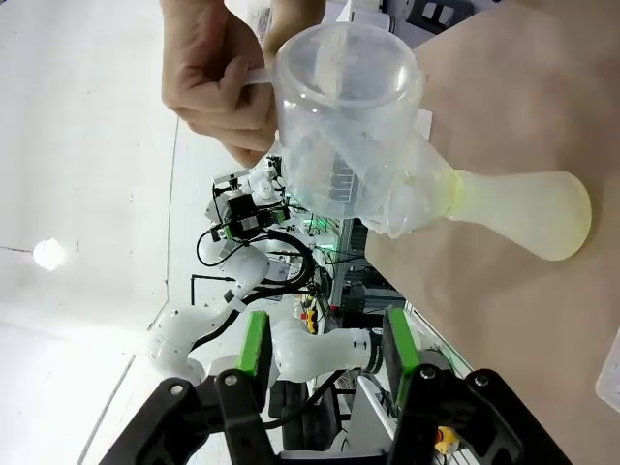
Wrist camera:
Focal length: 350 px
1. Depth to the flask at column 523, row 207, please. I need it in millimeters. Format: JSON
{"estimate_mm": 291}
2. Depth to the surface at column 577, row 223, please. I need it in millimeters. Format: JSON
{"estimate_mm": 287}
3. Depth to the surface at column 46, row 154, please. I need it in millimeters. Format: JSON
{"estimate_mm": 3483}
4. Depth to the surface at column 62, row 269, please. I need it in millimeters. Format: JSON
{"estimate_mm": 3794}
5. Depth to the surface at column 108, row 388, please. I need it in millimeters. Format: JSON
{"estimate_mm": 2785}
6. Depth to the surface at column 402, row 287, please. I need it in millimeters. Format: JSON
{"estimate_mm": 769}
